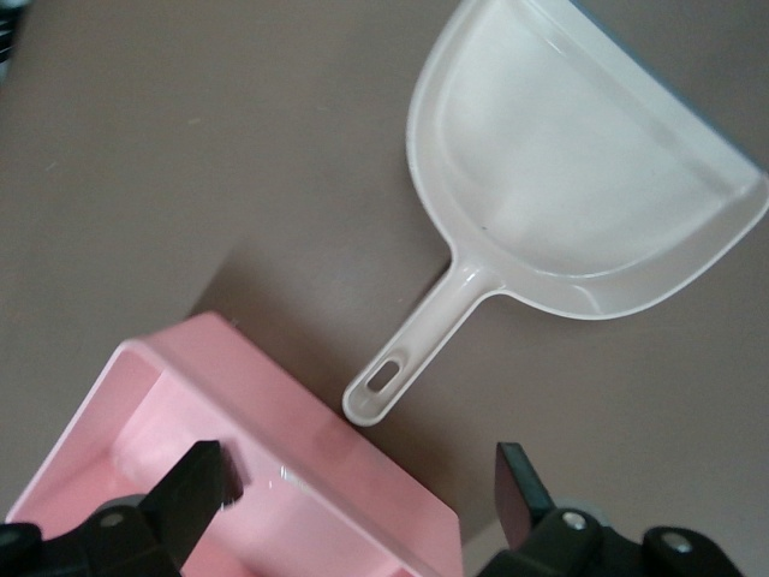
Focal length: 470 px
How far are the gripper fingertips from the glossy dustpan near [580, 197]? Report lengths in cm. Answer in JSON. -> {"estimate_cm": 25.4}
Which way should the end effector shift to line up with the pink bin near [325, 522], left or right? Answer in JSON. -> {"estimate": "left"}
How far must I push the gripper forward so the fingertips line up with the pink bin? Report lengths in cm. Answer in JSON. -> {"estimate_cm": 27.3}
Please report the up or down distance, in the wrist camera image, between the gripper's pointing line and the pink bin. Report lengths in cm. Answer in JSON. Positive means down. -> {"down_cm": 18.5}
